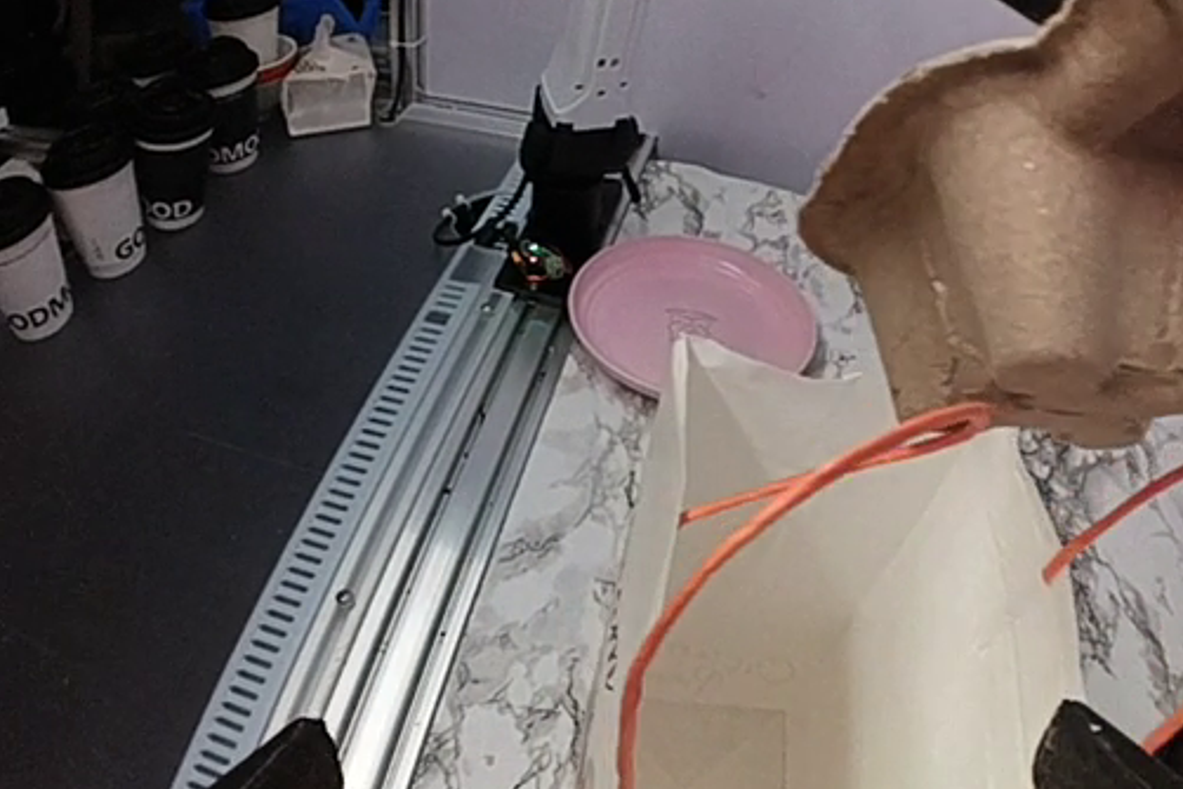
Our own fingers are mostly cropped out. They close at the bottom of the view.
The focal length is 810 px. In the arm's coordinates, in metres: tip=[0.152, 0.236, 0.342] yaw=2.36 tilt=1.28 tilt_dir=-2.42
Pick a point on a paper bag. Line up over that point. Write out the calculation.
Paper bag: at (851, 700)
Where the gripper would land: below the image
Offset right in the image ≈ 0.114 m
Offset up in the image ≈ 0.106 m
Image right, in the arm's axes = (cos(yaw), sin(yaw)) = (cos(2.36), sin(2.36)) = (-0.710, 0.704)
Image up, in the arm's axes = (-sin(yaw), cos(yaw)) = (-0.704, -0.710)
Move = offset right × image right + offset up × image up = 0.114 × (-0.710, 0.704) + 0.106 × (-0.704, -0.710) = (-0.156, 0.005) m
Target = tip + move = (0.152, 0.236) + (-0.156, 0.005) = (-0.004, 0.241) m
Distance to move = √((-0.156)² + 0.005²) = 0.156 m
Lined up already (within 0.02 m)? 0.156 ≥ 0.02, so no
